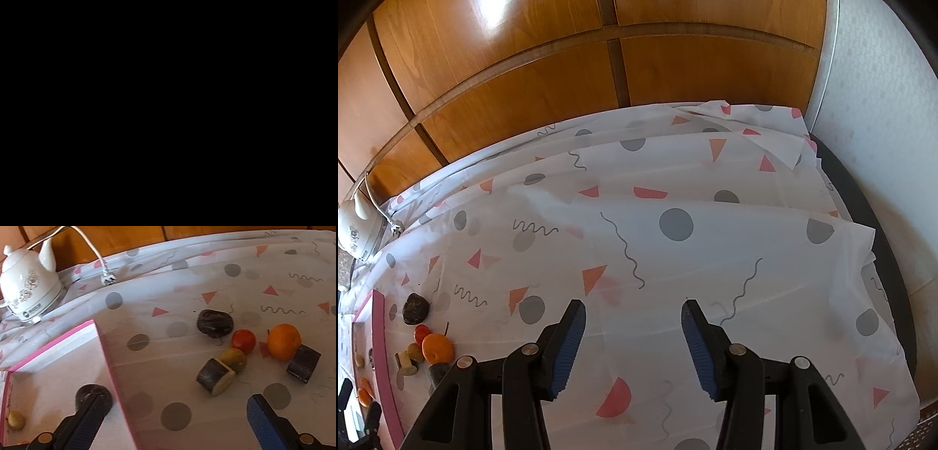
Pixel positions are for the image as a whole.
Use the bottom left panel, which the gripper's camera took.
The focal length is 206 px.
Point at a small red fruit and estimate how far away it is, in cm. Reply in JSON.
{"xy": [243, 340], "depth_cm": 21.9}
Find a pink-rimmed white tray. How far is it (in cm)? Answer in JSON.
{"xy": [107, 359], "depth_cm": 22.8}
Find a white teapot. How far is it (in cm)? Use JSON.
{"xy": [26, 288], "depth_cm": 35.3}
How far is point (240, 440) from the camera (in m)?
0.16
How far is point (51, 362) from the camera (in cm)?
28.3
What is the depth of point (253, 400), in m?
0.10
